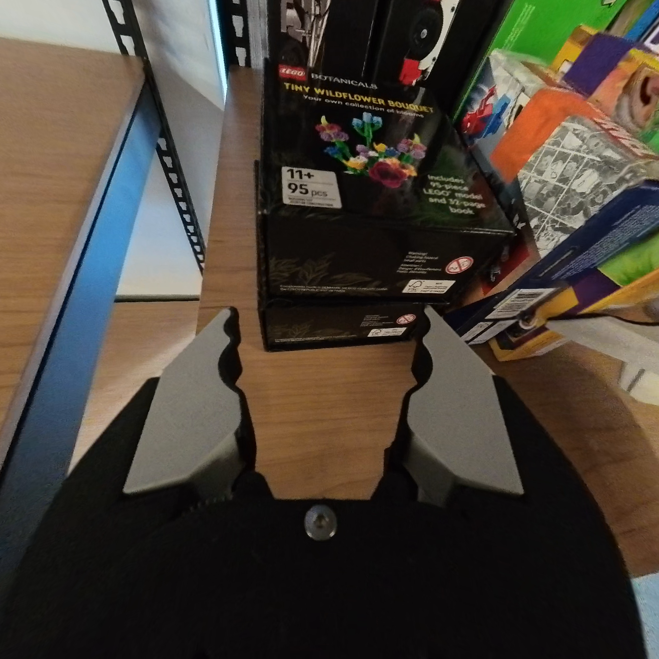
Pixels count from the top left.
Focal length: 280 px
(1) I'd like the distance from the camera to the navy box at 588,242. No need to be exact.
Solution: 13 cm.
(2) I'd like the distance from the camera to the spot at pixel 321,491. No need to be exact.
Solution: 16 cm.
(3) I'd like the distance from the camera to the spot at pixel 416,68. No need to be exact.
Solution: 20 cm.
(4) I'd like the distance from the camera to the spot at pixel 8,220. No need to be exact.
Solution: 22 cm.
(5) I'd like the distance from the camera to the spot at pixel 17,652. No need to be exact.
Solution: 4 cm.
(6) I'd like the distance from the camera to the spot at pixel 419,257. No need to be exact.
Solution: 13 cm.
